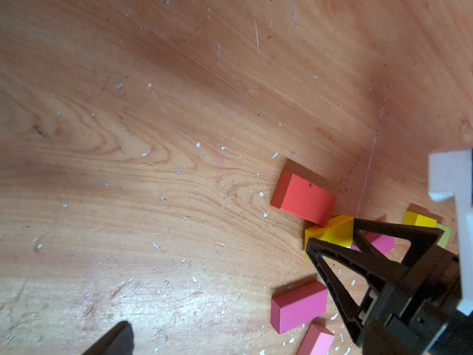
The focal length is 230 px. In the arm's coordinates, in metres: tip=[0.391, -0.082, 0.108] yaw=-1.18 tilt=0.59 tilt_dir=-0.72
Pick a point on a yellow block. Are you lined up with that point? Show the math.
Yellow block: at (337, 232)
Going straight down, the gripper lands at: (185, 252)
Gap right in the image ≈ 0.139 m
Gap up in the image ≈ -0.006 m (measured in the arm's xy plane; from this camera angle, the point appears above the landing spot)
Image right, in the arm's axes = (cos(yaw), sin(yaw)) = (cos(-1.18), sin(-1.18)) = (0.381, -0.925)
Image up, in the arm's axes = (-sin(yaw), cos(yaw)) = (0.925, 0.381)
Move = gap right × image right + gap up × image up = 0.139 × (0.381, -0.925) + (-0.006) × (0.925, 0.381) = (0.047, -0.131) m
Target = tip + move = (0.391, -0.082) + (0.047, -0.131) = (0.438, -0.213) m
Distance to move = √(0.047² + (-0.131)²) = 0.139 m
Lined up (within 0.02 m)? 0.139 ≥ 0.02, so no
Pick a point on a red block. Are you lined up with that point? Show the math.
Red block: at (300, 198)
Going straight down, the gripper lands at: (185, 252)
Gap right in the image ≈ 0.094 m
Gap up in the image ≈ 0.029 m
Image right, in the arm's axes = (cos(yaw), sin(yaw)) = (cos(-1.18), sin(-1.18)) = (0.381, -0.925)
Image up, in the arm's axes = (-sin(yaw), cos(yaw)) = (0.925, 0.381)
Move = gap right × image right + gap up × image up = 0.094 × (0.381, -0.925) + 0.029 × (0.925, 0.381) = (0.063, -0.076) m
Target = tip + move = (0.391, -0.082) + (0.063, -0.076) = (0.454, -0.158) m
Distance to move = √(0.063² + (-0.076)²) = 0.099 m
Lined up (within 0.02 m)? 0.099 ≥ 0.02, so no
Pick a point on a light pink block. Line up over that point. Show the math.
Light pink block: at (316, 344)
Going straight down, the gripper lands at: (185, 252)
Gap right in the image ≈ 0.128 m
Gap up in the image ≈ -0.122 m
Image right, in the arm's axes = (cos(yaw), sin(yaw)) = (cos(-1.18), sin(-1.18)) = (0.381, -0.925)
Image up, in the arm's axes = (-sin(yaw), cos(yaw)) = (0.925, 0.381)
Move = gap right × image right + gap up × image up = 0.128 × (0.381, -0.925) + (-0.122) × (0.925, 0.381) = (-0.064, -0.165) m
Target = tip + move = (0.391, -0.082) + (-0.064, -0.165) = (0.327, -0.247) m
Distance to move = √((-0.064)² + (-0.165)²) = 0.177 m
Lined up to begin with (within 0.02 m)? 0.177 ≥ 0.02, so no
